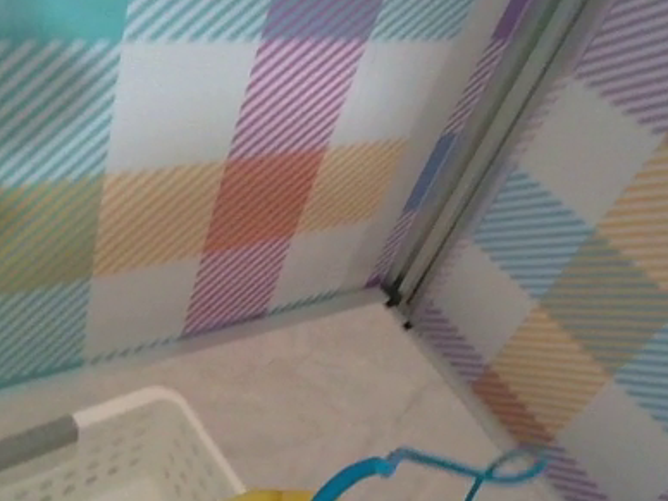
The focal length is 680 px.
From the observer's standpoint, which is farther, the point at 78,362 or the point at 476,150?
the point at 476,150

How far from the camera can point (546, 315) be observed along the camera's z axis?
23.93 inches

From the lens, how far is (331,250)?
614 mm

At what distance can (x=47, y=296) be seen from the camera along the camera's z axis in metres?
0.440

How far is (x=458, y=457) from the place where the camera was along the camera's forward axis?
0.549 meters

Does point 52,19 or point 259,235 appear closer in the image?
point 52,19

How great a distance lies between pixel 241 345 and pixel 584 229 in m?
0.296

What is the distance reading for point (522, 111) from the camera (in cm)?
57.2

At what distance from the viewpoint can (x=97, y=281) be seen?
0.459 metres

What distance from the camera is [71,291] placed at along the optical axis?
450 millimetres

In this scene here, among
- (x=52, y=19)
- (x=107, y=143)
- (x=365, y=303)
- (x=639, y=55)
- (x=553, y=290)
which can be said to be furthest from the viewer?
(x=365, y=303)

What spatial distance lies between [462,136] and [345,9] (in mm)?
208

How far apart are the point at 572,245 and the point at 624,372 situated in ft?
0.362

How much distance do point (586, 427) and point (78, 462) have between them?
1.396 feet

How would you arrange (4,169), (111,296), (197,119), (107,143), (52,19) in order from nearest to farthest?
(52,19) < (4,169) < (107,143) < (197,119) < (111,296)

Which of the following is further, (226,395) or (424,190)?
(424,190)

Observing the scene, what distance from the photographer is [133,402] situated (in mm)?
386

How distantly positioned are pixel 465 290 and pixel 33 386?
1.328ft

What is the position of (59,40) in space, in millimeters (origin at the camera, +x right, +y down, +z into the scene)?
(-136, -104, 328)

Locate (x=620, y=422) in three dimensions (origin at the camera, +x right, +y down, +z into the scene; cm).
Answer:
(23.5, 14.2, 57.1)

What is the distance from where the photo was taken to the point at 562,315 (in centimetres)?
59.7

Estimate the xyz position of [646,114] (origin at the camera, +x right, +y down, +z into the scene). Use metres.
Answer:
(0.227, -0.099, 0.516)

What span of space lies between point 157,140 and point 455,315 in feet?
1.268
